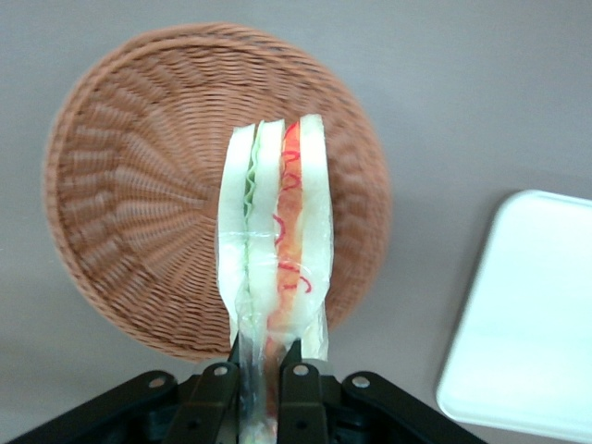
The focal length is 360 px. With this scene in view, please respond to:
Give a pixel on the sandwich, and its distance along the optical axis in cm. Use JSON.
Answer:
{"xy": [273, 240], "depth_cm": 14.7}

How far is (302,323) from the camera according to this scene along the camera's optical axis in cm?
13.4

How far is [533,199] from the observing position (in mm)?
346

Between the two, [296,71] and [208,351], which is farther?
[208,351]

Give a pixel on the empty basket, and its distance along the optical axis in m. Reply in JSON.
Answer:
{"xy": [139, 203], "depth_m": 0.348}

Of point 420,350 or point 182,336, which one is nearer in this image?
point 182,336

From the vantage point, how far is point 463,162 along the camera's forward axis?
0.341 metres

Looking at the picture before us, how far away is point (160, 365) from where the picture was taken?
40.6 centimetres

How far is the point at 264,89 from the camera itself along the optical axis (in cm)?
31.1

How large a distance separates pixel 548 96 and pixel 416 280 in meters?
0.209

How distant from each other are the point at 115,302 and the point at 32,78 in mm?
220

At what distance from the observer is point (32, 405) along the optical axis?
42.3 centimetres

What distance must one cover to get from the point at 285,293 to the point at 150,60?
0.782ft

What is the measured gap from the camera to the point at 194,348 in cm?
34.2

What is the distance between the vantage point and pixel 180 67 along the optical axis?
29.1cm

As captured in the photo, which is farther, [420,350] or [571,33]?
[420,350]

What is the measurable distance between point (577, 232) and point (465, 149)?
0.473 ft

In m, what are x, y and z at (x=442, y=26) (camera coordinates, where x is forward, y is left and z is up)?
(0.312, -0.126, 0.175)

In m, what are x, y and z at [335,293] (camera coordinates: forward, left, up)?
(0.327, -0.034, -0.061)
